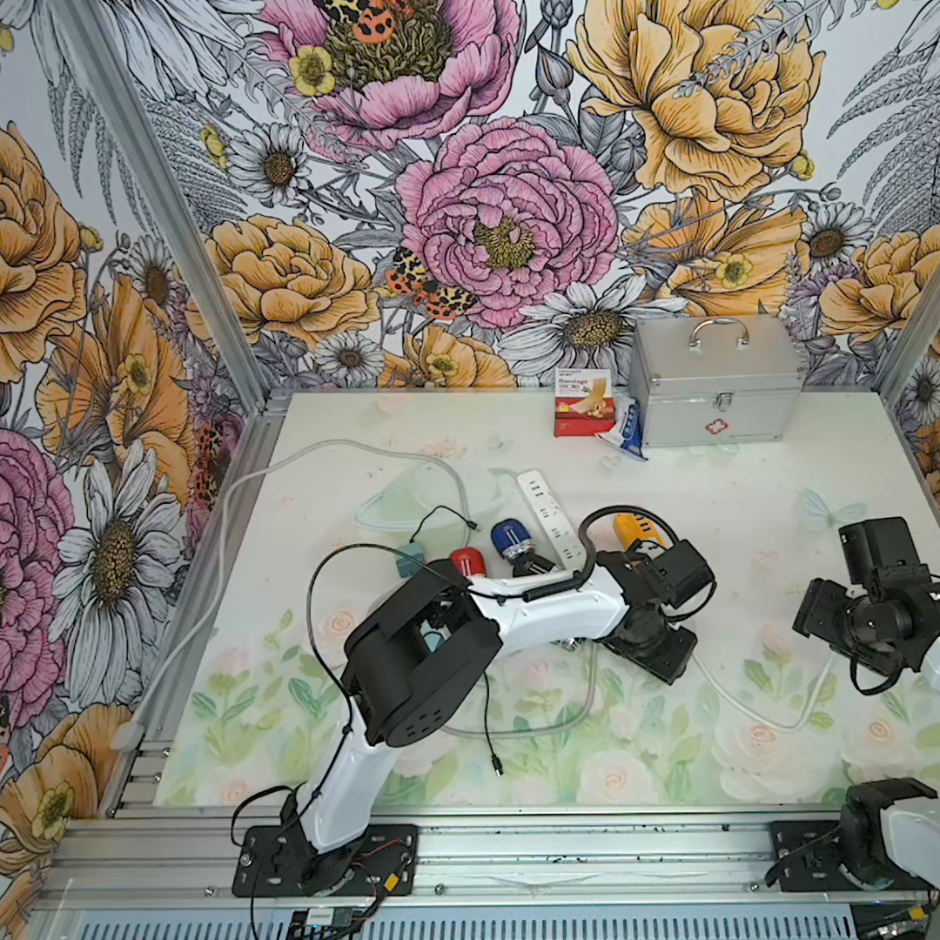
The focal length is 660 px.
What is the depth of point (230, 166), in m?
0.94
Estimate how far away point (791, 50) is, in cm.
83.5
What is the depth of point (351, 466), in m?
1.14
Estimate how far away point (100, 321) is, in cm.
83.8
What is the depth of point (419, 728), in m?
0.52
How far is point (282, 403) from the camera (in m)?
1.25
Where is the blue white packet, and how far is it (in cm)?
(626, 433), 112.1 cm
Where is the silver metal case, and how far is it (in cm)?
(701, 379), 106.2 cm
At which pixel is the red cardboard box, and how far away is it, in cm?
(585, 404), 117.1 cm
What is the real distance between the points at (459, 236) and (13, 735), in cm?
83.3
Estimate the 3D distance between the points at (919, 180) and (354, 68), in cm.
80.5
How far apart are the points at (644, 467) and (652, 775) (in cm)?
48.6
